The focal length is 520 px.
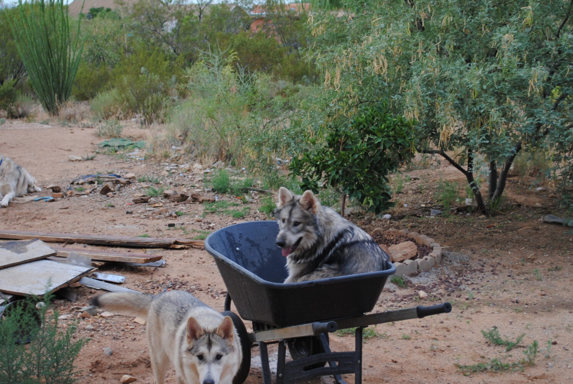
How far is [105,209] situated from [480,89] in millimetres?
6545

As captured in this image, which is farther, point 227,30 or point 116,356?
point 227,30

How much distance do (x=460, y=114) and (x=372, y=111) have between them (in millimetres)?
1104

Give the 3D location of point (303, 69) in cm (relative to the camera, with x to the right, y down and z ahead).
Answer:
(64, -469, 1997)

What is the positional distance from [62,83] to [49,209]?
37.5 feet

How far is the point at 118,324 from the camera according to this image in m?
5.06

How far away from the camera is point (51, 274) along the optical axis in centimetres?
523

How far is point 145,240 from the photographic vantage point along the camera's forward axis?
7062 mm

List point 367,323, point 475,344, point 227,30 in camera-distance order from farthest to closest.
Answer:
1. point 227,30
2. point 475,344
3. point 367,323

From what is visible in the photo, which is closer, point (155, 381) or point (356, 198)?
point (155, 381)

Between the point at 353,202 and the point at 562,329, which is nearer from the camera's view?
the point at 562,329

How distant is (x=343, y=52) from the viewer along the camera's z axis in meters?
6.92

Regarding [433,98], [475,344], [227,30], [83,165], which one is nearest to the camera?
[475,344]

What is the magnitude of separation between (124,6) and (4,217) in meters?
23.3

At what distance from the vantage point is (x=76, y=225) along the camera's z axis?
8.27 metres

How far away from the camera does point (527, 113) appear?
6.20m

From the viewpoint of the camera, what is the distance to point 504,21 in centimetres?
705

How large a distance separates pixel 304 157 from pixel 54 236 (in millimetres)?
3477

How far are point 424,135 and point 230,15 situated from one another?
802 inches

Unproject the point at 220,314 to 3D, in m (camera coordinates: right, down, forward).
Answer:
(-0.45, 0.84, 3.59)

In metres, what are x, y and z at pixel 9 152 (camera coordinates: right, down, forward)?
(-7.07, -1.01, 13.53)

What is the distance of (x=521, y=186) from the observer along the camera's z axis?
1009 centimetres

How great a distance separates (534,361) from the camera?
4.33 m
